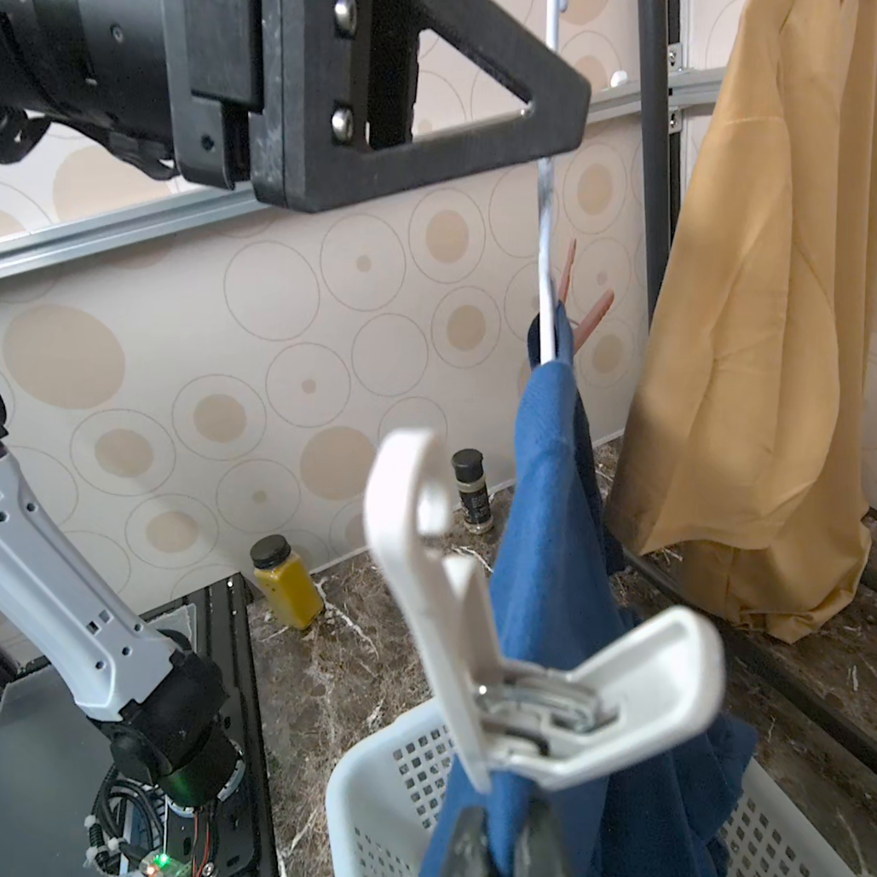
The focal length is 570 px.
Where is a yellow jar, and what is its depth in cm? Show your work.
Location: (288, 580)
Edges: (259, 539), (310, 626)
Apparent size = √((310 − 259)² + (626 − 539)²) = 101 px
True size ≈ 11.6 cm
Depth = focal length × true size ÷ apparent size = 570 × 11.6 ÷ 101 = 65.5 cm
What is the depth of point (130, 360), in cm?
63.4
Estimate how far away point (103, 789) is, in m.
0.53
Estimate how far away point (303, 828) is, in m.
0.50
